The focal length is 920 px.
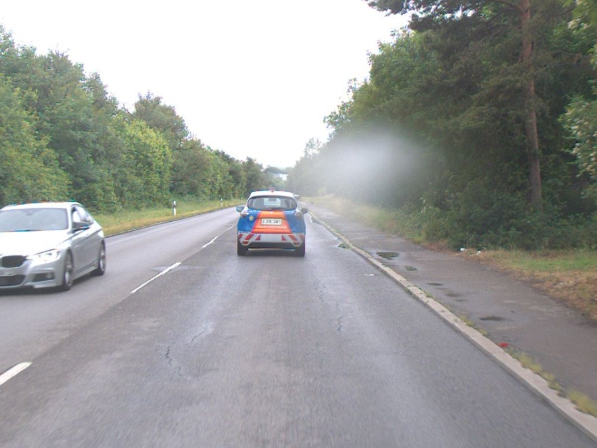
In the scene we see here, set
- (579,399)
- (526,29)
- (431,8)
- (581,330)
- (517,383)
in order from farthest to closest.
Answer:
(431,8) → (526,29) → (581,330) → (517,383) → (579,399)

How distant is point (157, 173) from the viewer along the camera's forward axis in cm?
7492

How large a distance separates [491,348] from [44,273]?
28.7ft

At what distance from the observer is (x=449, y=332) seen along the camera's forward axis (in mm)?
10227

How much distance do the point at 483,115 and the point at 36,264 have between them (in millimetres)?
10038

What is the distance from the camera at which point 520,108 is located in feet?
64.9

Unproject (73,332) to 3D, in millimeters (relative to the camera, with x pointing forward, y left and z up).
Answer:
(10120, 2464, -1126)

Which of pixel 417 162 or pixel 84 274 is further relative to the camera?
pixel 417 162

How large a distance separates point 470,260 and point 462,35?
647cm

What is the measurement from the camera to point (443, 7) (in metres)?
23.5

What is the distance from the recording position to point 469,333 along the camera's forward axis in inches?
390

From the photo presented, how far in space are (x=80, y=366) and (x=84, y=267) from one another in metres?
7.99

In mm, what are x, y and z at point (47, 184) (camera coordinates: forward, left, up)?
(38360, 10461, 1571)

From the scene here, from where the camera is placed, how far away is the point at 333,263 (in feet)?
66.6

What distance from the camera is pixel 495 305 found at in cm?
1209

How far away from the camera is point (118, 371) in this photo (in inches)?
311

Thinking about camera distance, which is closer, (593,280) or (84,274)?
(593,280)

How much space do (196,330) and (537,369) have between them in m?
4.01

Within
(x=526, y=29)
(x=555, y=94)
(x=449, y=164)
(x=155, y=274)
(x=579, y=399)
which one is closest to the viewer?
(x=579, y=399)

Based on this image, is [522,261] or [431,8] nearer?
[522,261]

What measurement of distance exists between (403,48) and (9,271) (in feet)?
72.0

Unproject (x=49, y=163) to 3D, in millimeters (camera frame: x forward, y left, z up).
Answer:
(46223, 12537, 2898)

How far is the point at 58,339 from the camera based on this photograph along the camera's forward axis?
9.67m
